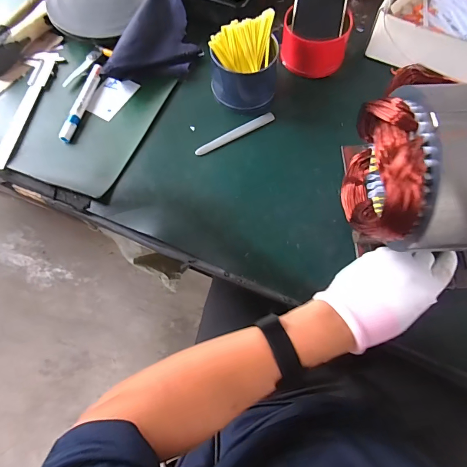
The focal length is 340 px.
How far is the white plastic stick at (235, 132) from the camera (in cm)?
51.1
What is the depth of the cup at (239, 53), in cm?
50.5
